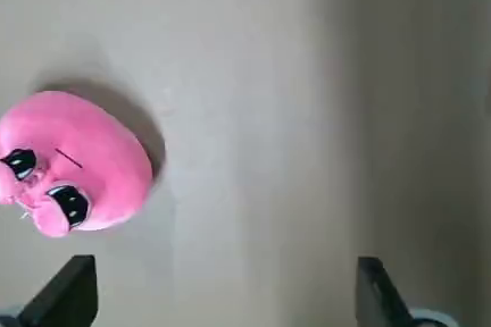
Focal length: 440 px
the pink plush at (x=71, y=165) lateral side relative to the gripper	left
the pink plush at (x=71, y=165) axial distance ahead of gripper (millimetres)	328
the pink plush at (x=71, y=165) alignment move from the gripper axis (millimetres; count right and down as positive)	-200, 42
